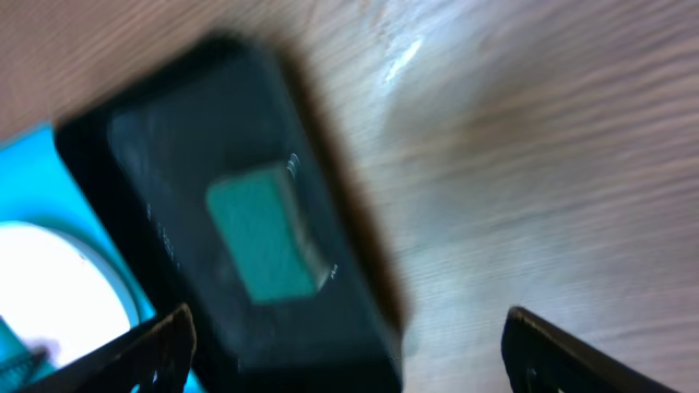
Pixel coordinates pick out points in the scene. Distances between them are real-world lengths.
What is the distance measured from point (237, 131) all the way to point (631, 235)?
0.260 meters

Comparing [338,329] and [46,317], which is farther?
[46,317]

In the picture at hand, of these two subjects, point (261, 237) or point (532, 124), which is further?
point (261, 237)

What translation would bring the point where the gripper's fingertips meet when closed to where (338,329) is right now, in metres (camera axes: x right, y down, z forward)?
(-0.007, 0.077, 0.200)

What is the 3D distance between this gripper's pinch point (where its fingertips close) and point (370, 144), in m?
0.153

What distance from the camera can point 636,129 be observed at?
0.188m

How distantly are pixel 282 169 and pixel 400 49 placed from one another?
0.344 feet

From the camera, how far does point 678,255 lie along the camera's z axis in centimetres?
20.4

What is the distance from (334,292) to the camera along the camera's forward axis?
0.281 metres

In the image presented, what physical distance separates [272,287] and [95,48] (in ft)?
0.731

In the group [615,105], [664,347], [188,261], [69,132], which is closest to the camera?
[615,105]

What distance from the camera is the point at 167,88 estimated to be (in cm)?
25.3

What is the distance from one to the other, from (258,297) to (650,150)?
263mm

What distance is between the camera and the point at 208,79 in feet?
0.802

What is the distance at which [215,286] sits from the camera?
315 mm

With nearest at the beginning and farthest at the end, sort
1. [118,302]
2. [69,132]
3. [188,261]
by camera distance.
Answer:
[69,132], [188,261], [118,302]

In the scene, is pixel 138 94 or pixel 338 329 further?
pixel 338 329

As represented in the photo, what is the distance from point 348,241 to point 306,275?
3.8 cm

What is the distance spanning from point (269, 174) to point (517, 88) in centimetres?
15.4

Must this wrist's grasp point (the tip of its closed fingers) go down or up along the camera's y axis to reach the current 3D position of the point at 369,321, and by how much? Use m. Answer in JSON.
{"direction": "down", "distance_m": 0.066}

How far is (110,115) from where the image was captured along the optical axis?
0.270 metres

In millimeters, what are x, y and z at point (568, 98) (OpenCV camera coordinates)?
(121, -52, 191)

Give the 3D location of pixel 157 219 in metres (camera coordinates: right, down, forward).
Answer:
(-0.163, 0.022, 0.304)

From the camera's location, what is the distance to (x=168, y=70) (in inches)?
8.80

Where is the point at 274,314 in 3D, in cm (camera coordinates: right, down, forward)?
(-6.2, 10.5, 30.8)

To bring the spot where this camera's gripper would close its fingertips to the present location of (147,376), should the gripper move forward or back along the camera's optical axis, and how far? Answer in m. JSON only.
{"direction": "back", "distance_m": 0.020}

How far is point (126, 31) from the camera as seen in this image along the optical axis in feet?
0.823
